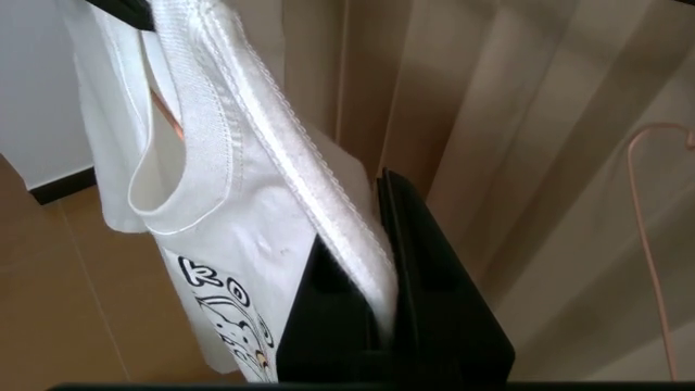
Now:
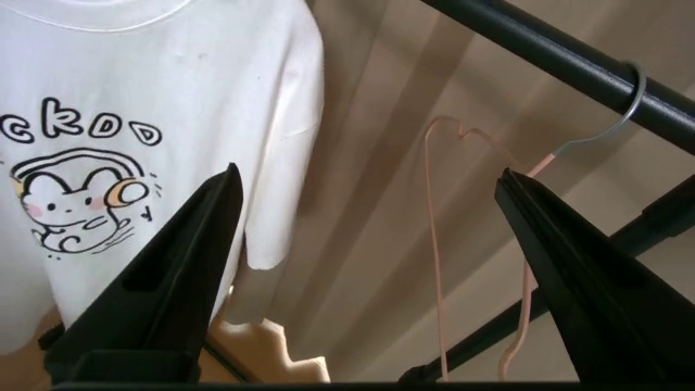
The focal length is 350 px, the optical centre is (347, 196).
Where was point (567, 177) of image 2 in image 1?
out of view
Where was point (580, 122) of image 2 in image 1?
out of view
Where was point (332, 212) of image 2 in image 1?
[502, 233]
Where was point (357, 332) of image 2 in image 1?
[527, 369]
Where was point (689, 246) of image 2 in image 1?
out of view
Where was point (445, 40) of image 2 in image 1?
[661, 33]
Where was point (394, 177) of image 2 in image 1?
[583, 196]
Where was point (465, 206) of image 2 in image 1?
[690, 232]
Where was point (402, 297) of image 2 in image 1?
[590, 336]
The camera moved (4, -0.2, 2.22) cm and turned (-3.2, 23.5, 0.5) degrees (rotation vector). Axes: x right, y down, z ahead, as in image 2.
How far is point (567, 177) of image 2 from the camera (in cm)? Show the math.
In image 1: out of view, so can't triangulate
Depth by eye ≈ 45.7 cm
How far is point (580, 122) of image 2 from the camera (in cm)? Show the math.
In image 1: out of view, so can't triangulate
Depth by eye ≈ 42.4 cm
